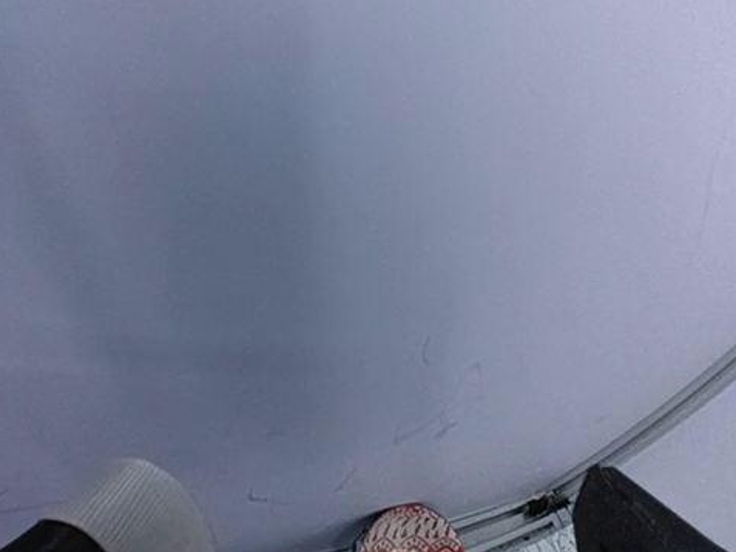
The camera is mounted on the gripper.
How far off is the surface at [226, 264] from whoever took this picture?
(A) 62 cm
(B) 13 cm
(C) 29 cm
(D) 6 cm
(B)
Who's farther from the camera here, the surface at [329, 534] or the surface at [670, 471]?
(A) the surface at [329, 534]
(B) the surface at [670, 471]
(B)
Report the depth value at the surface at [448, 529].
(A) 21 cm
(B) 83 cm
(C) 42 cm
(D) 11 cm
(C)
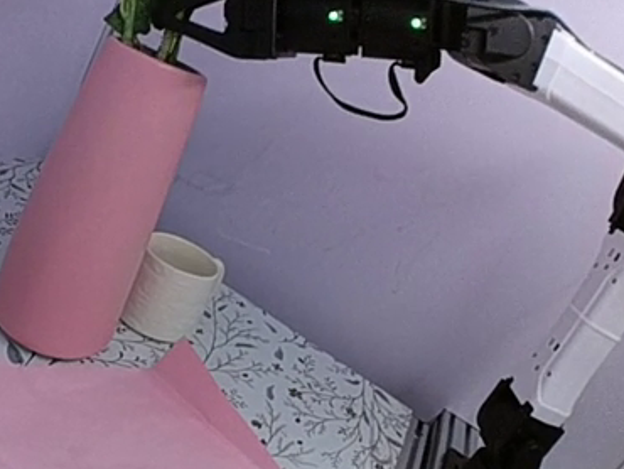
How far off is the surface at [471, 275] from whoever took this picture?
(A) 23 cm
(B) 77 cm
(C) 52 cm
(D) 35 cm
(B)
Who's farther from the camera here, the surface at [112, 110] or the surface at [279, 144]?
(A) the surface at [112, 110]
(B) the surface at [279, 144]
(B)
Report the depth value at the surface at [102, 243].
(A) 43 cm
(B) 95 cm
(A)
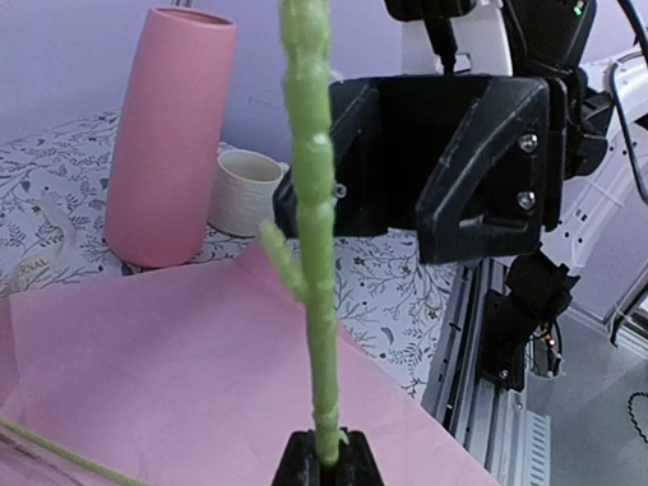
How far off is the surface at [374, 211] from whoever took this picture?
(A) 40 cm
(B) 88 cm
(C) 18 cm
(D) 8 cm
(C)
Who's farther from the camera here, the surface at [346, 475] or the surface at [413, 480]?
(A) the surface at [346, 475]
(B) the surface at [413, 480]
(B)
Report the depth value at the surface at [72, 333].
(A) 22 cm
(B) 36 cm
(B)
